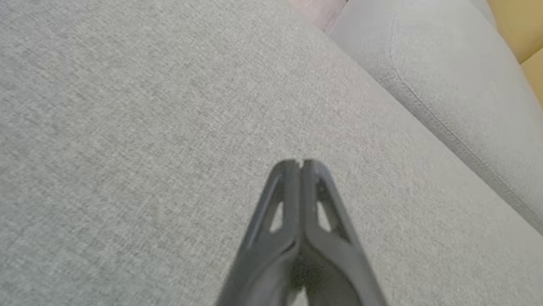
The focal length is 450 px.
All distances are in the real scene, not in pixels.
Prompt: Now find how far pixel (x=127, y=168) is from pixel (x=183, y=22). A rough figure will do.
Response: distance from pixel (x=183, y=22) to pixel (x=127, y=168) is roughly 11 centimetres

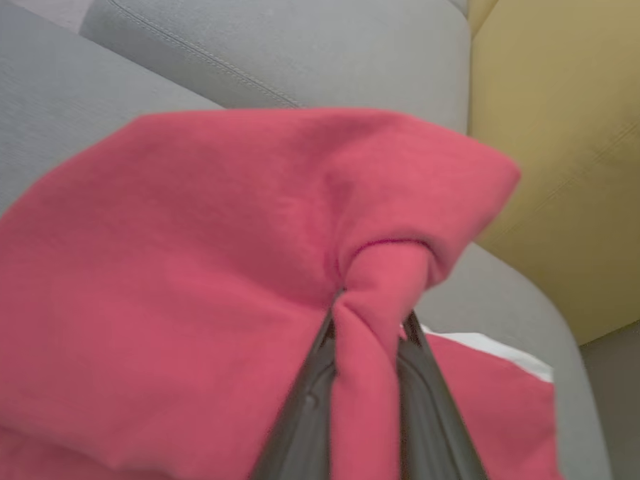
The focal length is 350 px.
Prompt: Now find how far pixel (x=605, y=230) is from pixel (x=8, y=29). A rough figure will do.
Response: distance from pixel (x=8, y=29) to pixel (x=605, y=230) is roughly 63 centimetres

